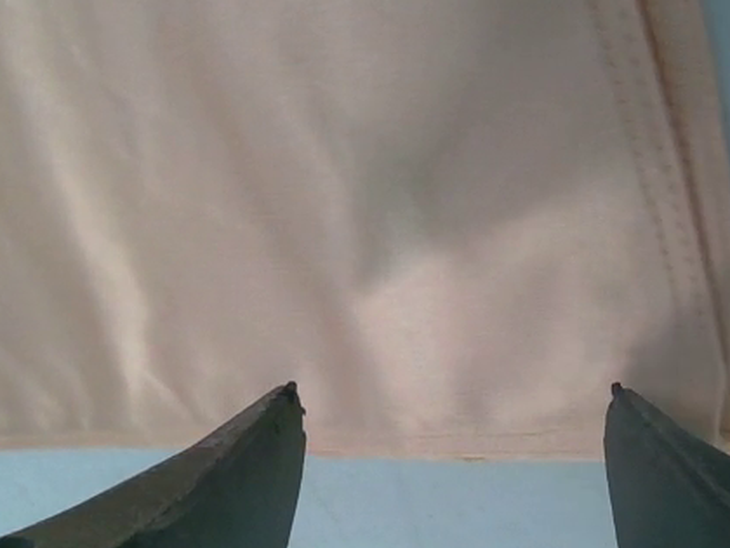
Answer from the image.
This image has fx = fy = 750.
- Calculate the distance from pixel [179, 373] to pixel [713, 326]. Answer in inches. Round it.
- 6in
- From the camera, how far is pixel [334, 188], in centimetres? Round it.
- 16cm
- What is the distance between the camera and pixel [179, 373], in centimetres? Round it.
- 23cm
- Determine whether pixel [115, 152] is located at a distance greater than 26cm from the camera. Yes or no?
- no
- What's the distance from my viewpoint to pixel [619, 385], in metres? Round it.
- 0.14m
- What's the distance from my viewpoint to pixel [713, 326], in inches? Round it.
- 5in
